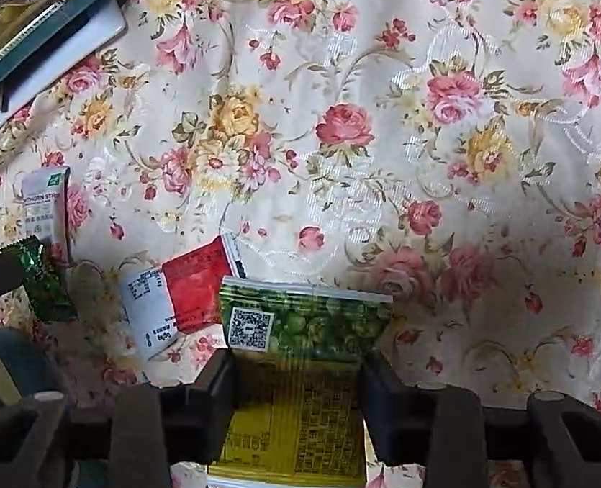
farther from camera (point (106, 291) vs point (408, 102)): point (106, 291)
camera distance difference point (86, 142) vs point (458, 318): 0.059 meters
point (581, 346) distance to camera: 0.222 meters
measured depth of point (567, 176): 0.224 meters
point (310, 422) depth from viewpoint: 0.141 meters
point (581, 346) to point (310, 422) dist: 0.151 meters
